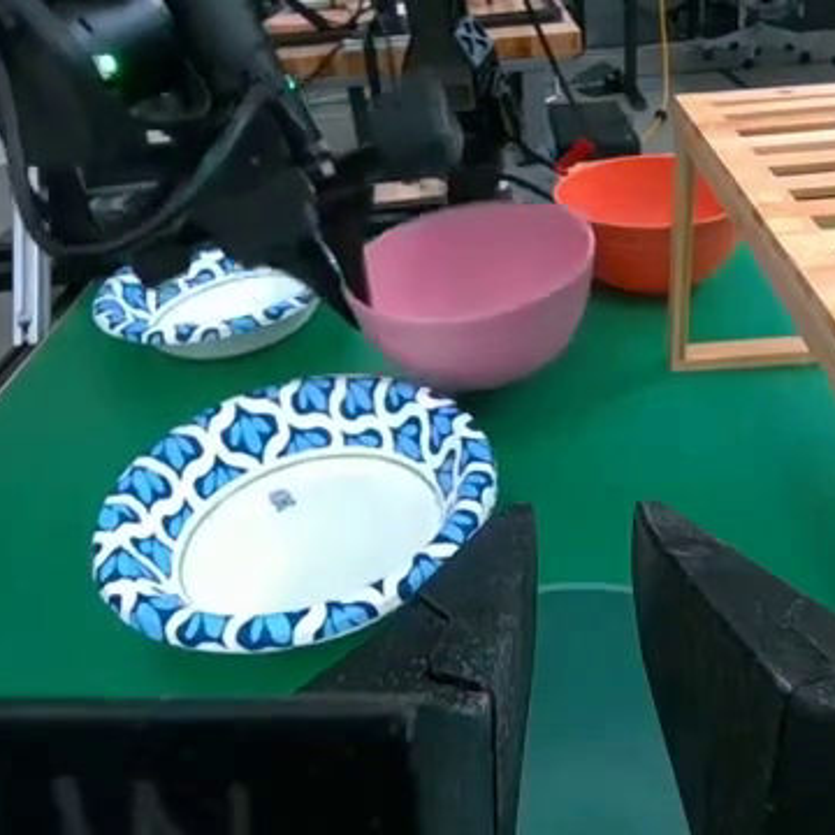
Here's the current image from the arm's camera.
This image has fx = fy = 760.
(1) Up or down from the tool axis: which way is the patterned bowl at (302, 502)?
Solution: Down
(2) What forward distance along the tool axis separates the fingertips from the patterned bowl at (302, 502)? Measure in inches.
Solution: About 10.6 inches
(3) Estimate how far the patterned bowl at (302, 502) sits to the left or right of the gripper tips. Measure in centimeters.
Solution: Left: 13.1 centimeters
